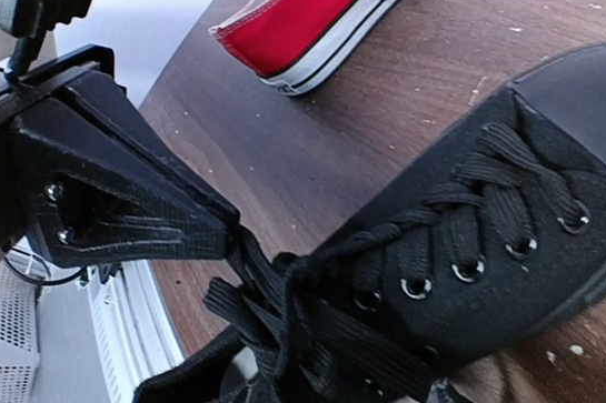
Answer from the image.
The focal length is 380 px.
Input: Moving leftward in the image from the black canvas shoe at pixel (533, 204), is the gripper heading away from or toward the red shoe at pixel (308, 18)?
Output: Toward.
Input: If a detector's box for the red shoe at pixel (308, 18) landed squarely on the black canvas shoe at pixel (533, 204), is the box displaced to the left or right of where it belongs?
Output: Right.
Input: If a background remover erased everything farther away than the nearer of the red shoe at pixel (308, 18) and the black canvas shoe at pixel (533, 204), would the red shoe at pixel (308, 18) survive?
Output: No.
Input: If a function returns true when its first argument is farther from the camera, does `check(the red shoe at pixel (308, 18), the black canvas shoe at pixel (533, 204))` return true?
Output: Yes.
